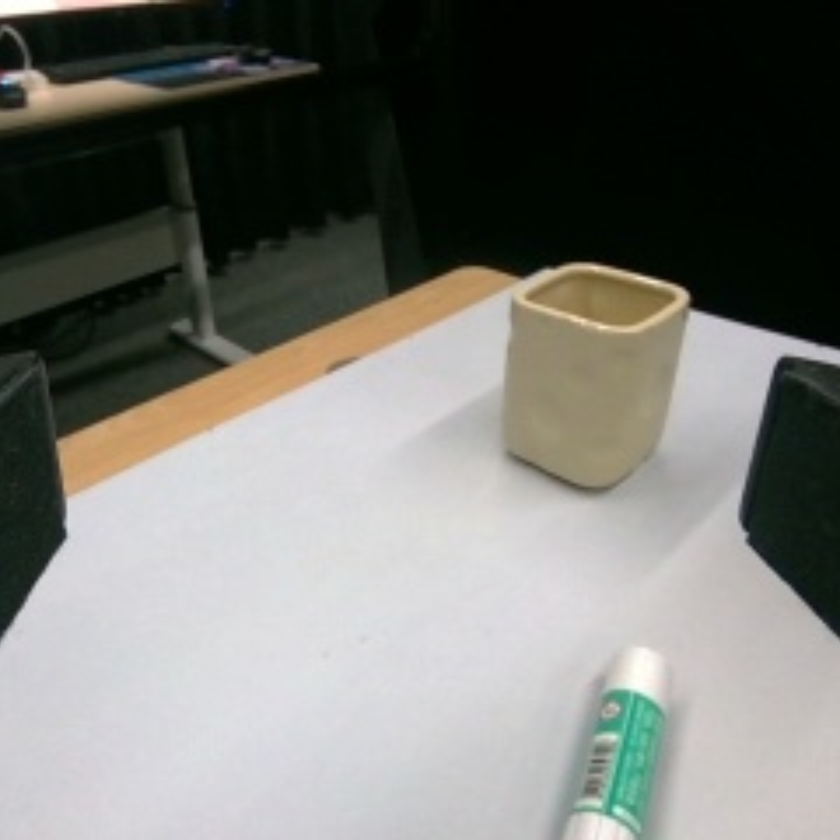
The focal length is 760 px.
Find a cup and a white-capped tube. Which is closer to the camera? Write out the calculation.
Cup: pixel (610, 418), depth: about 41.7 cm
White-capped tube: pixel (624, 726), depth: about 29.0 cm
Compare the depths: 29.0 < 41.7
Closer: white-capped tube
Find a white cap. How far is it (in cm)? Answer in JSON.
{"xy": [642, 670], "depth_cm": 31.1}
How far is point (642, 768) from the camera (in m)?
0.278
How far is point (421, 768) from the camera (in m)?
0.308
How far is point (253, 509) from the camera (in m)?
0.454
